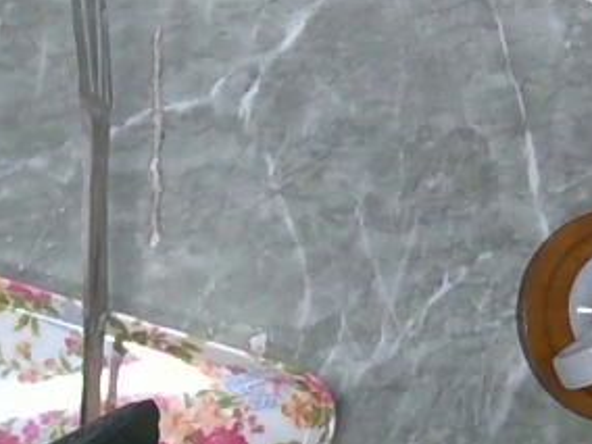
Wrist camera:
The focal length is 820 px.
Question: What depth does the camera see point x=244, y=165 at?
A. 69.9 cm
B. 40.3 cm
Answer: B. 40.3 cm

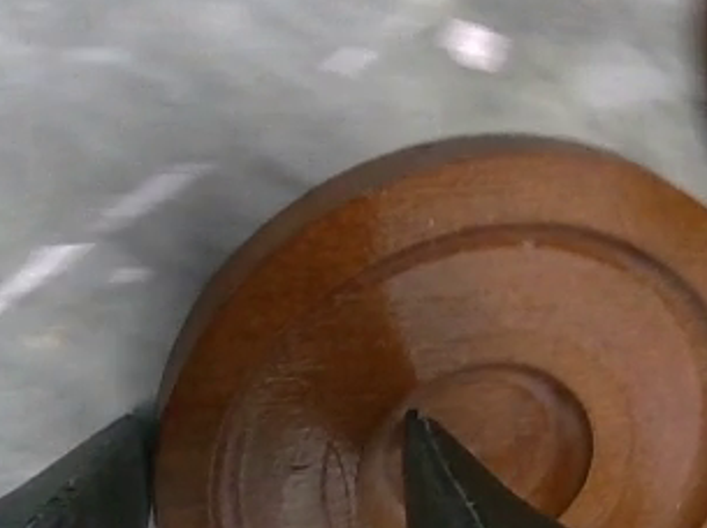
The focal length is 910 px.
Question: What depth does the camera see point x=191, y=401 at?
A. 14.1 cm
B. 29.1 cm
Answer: A. 14.1 cm

